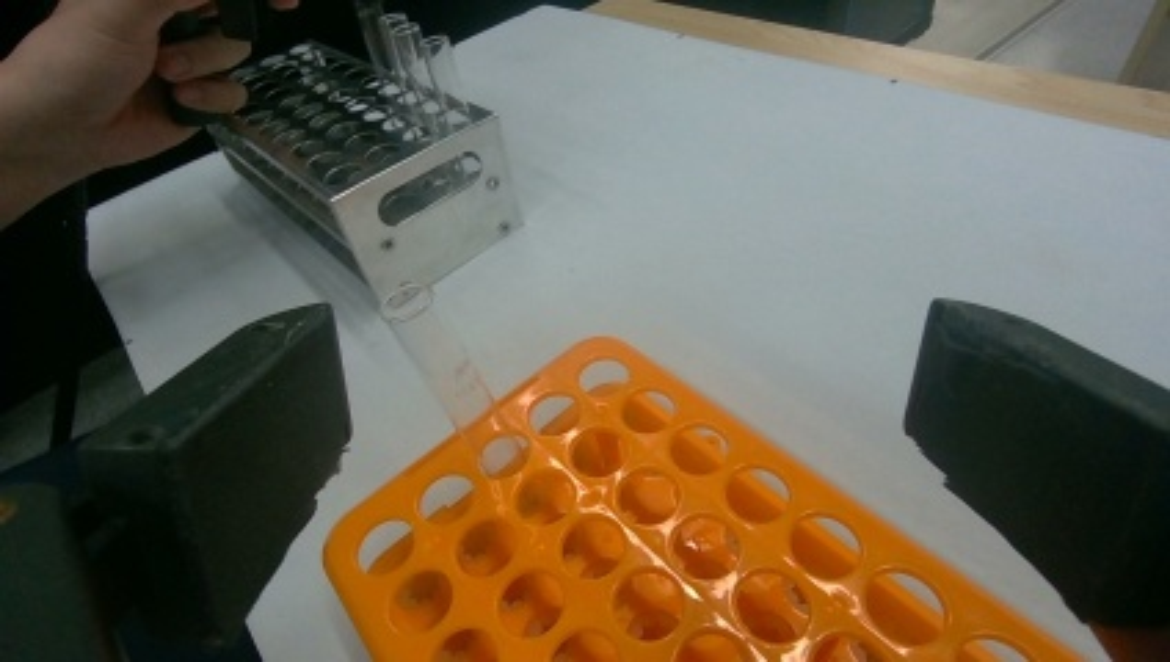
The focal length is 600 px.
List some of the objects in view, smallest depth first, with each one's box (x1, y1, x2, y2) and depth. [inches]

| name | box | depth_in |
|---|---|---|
| clear glass test tube | [381, 284, 494, 433] | 6.0 |
| orange plastic test tube rack | [326, 339, 1076, 662] | 7.0 |
| clear glass test tube | [422, 36, 469, 132] | 12.0 |
| clear glass test tube | [389, 22, 439, 135] | 12.2 |
| metal test tube rack | [210, 41, 522, 301] | 12.7 |

